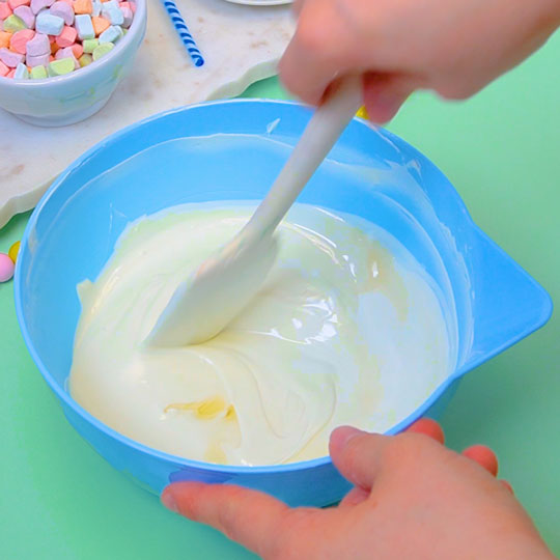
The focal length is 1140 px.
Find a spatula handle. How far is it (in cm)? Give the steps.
Pixel: (308, 155)
Edges: (256, 235), (358, 76)
Size in the image = sqrt((358 - 256)^2 + (235 - 76)^2) = 189 px
Real size ≈ 7.7 cm
Distance from the camera = focal length * real size / size in the image = 1140 * 7.7 / 189 = 46.4 cm
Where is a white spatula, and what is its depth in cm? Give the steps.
Pixel: (254, 239)
Edges: (167, 346), (360, 81)
Size in the image = sqrt((360 - 167)^2 + (346 - 81)^2) = 328 px
Real size ≈ 14.7 cm
Distance from the camera = focal length * real size / size in the image = 1140 * 14.7 / 328 = 51.1 cm
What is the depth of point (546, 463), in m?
0.520
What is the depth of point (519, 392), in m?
0.538
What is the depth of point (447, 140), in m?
0.622
